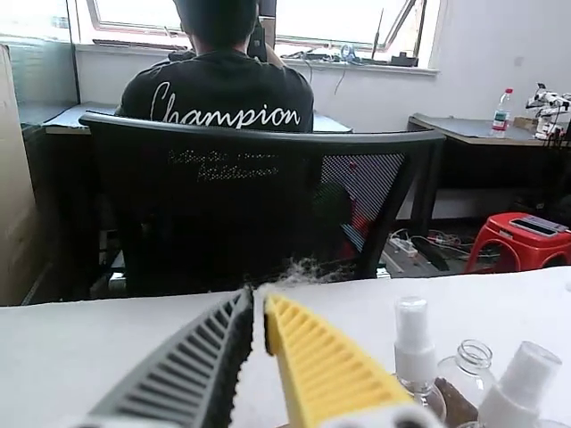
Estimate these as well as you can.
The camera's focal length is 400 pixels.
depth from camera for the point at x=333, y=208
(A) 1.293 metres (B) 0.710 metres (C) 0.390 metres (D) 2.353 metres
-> B
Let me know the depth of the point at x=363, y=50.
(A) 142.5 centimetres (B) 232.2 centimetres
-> B
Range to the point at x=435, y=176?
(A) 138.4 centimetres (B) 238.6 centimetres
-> B
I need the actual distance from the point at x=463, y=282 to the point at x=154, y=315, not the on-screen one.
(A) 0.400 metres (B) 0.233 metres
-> A
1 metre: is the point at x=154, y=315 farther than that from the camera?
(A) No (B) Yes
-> A
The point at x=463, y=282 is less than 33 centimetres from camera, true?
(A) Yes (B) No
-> B
